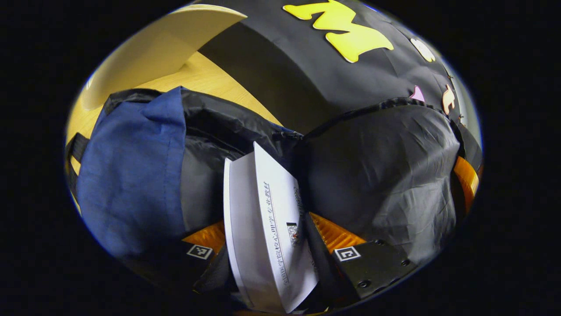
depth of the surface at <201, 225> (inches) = 4.2
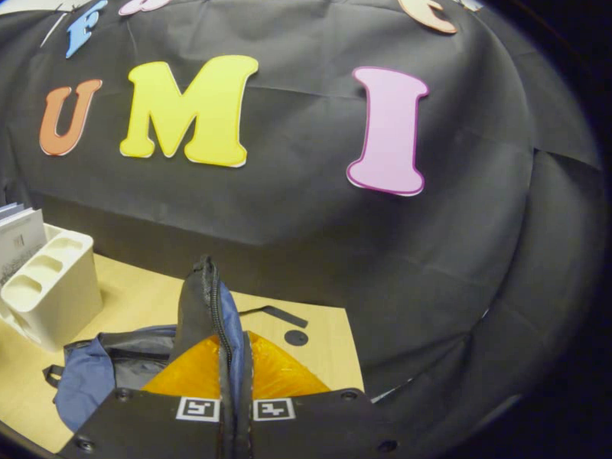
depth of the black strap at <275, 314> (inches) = 22.9
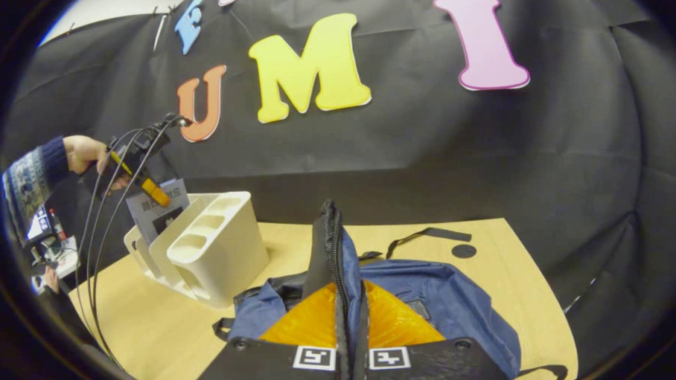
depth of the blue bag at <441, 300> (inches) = 11.1
